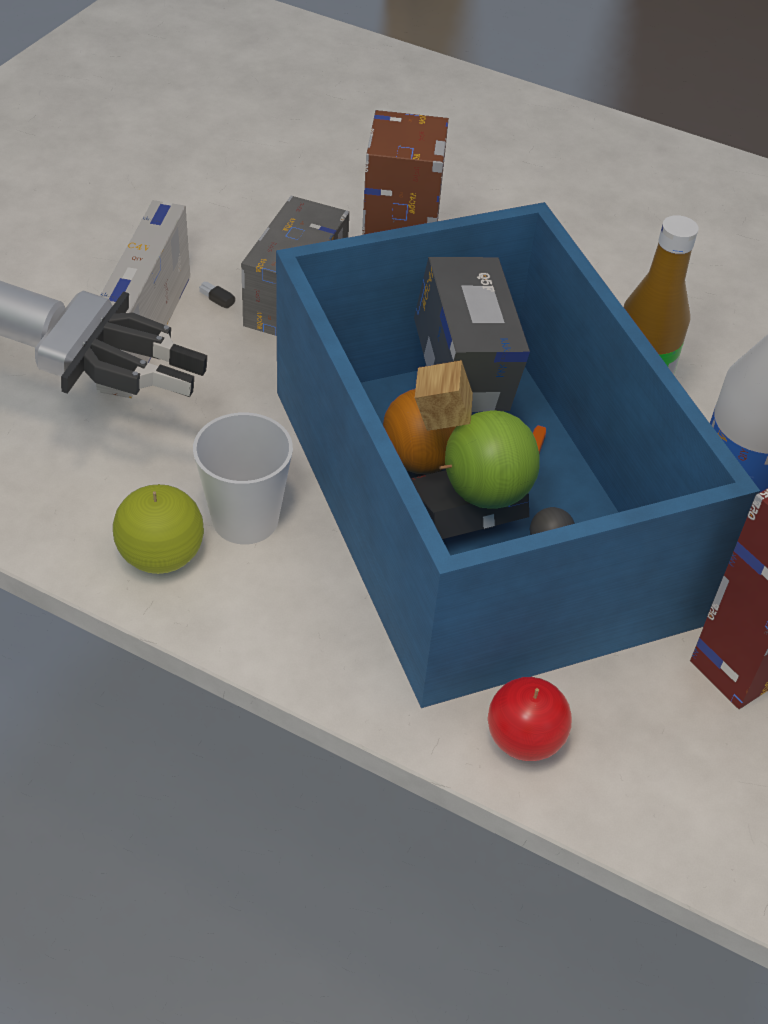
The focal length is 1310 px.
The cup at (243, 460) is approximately 76 mm in width.
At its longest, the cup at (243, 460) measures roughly 111 mm.
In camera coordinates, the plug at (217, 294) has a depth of 1342 mm.
